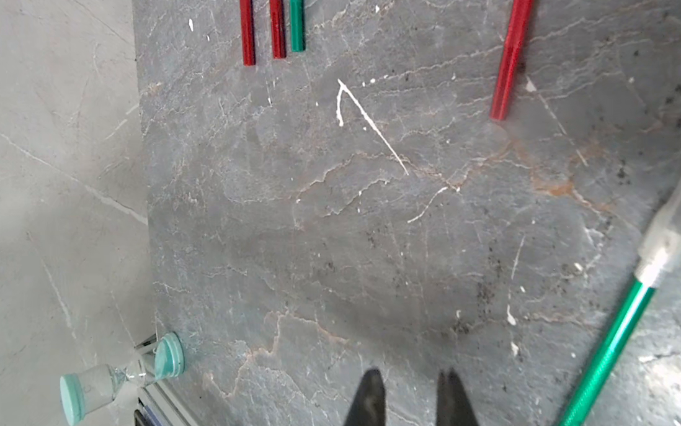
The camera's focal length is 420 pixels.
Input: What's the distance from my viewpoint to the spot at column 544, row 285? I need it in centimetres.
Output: 16.4 centimetres
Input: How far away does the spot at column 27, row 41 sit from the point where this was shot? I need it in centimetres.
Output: 49.7 centimetres
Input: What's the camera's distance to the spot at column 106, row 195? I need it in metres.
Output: 0.581 metres
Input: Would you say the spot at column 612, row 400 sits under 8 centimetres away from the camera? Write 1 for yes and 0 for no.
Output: 0
